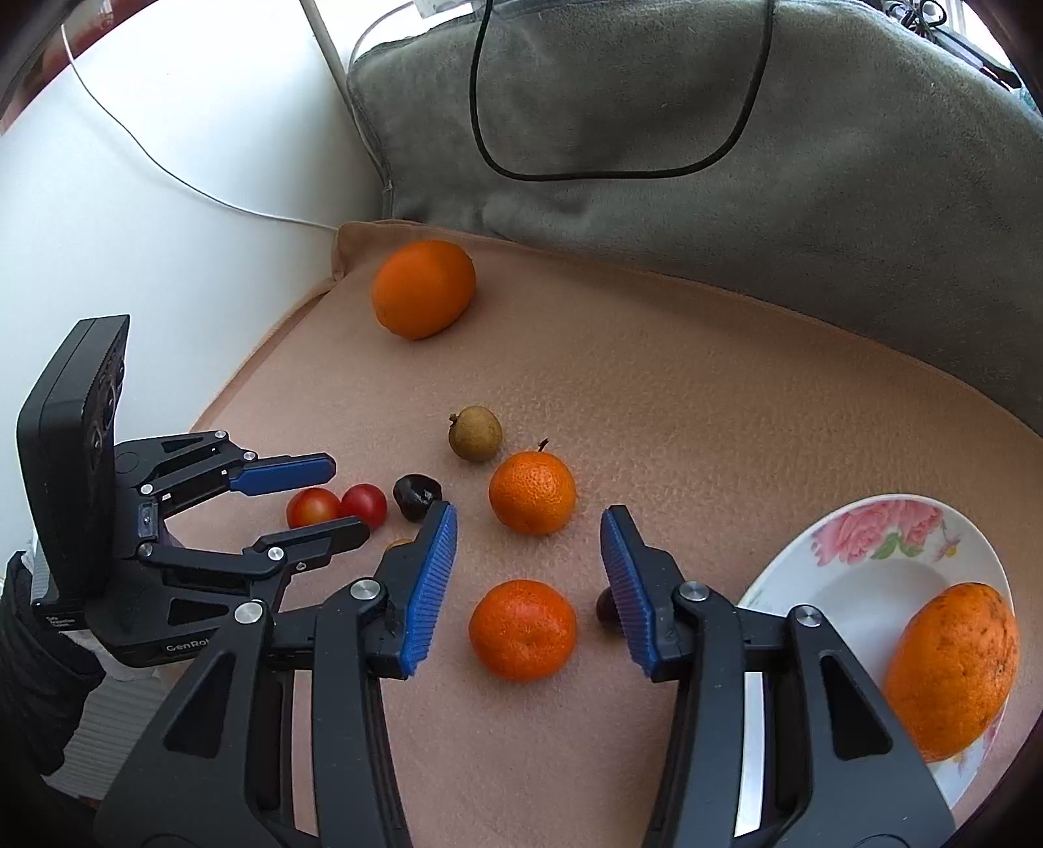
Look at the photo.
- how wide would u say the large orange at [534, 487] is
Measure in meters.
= 0.036
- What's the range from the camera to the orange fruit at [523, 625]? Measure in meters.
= 0.126
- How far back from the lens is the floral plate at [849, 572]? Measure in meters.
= 0.111
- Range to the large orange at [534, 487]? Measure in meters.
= 0.158
